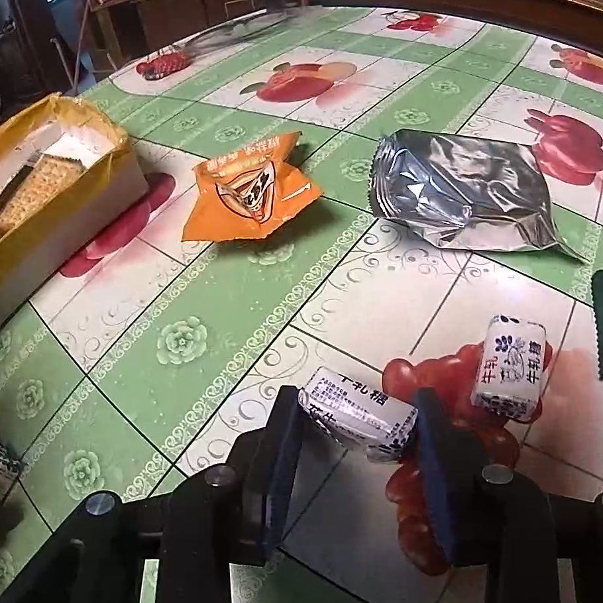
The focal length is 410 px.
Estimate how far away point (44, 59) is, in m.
2.257
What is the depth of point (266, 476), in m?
0.079
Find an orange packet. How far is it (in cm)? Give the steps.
Location: (250, 191)
Opposite edges: (188, 216), (302, 173)
Span in pixels = sqrt((302 - 188)**2 + (216 - 173)**2) = 122 px
Real span ~ 5.4 cm
Distance from the camera = focal length * real span / span in pixels = 410 * 5.4 / 122 = 18.1 cm
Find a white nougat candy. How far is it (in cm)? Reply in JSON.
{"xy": [507, 385], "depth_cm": 11.6}
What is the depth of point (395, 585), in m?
0.095
